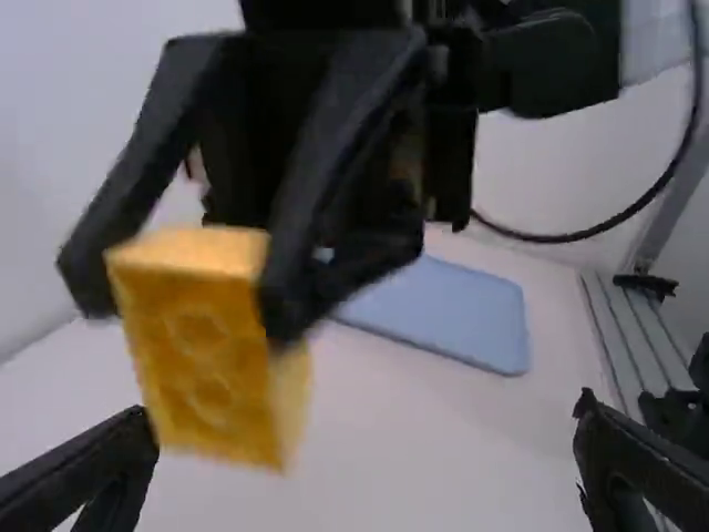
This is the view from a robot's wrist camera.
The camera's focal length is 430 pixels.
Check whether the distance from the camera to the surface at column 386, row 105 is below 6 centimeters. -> No.
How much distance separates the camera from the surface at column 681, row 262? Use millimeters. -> Approx. 885 millimeters.
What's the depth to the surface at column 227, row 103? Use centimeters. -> Approx. 11.8 centimeters.
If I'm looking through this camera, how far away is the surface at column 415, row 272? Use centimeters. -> Approx. 78.3 centimeters.
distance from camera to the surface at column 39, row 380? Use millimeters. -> Approx. 437 millimeters.
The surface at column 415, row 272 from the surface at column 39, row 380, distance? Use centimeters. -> Approx. 55.9 centimeters.
